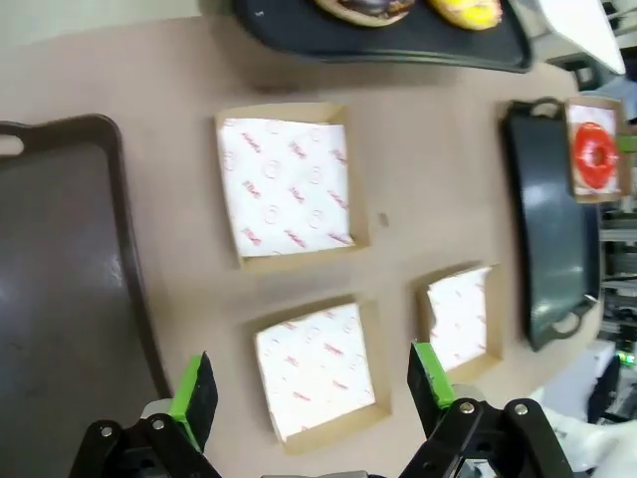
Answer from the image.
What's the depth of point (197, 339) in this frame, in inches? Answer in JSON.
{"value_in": 12.5}
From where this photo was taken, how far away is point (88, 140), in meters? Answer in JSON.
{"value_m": 0.266}
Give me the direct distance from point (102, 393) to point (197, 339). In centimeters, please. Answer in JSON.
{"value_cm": 11.3}
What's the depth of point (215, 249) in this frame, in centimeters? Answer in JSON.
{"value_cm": 32.1}
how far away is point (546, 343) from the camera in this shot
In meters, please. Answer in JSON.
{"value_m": 0.494}
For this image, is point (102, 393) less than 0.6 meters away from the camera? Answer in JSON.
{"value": true}
